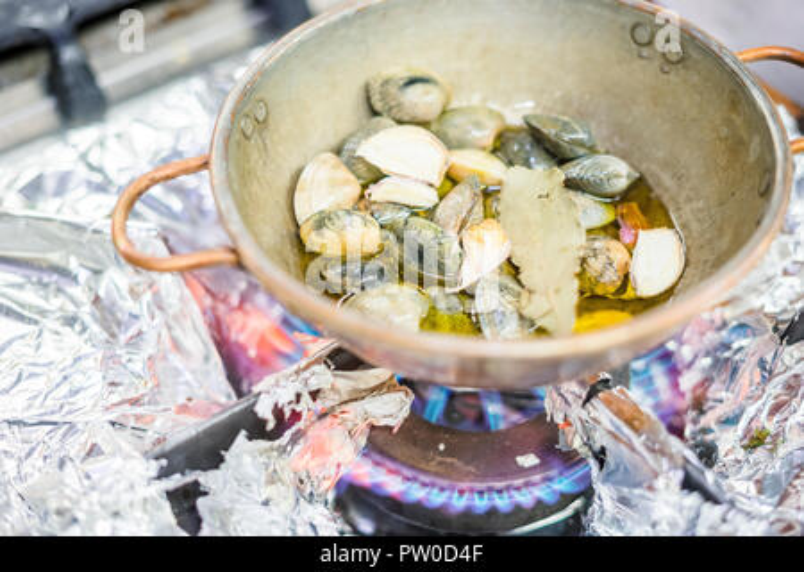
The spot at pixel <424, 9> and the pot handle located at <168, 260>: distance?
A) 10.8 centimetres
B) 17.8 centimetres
B
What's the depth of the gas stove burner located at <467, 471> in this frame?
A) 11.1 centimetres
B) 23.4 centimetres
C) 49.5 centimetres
C
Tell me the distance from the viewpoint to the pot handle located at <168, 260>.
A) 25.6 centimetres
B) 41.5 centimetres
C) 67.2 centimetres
B
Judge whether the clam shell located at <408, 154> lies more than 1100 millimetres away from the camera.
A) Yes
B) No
B
